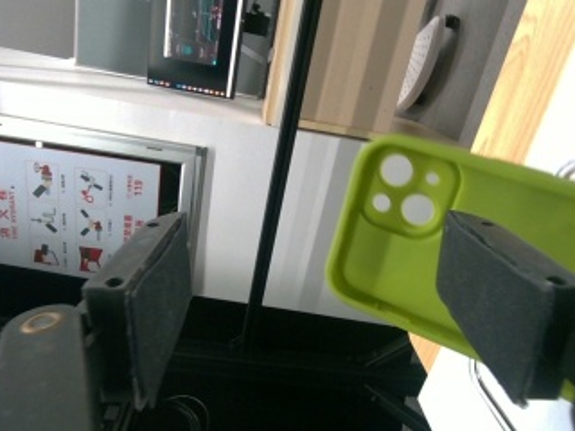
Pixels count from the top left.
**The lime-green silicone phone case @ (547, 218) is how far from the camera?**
0.14 m

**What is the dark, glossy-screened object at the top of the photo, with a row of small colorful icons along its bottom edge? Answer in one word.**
Monitor

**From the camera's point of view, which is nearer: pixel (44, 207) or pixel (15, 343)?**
pixel (15, 343)

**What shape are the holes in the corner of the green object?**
The holes are round.

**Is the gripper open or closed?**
It is open.

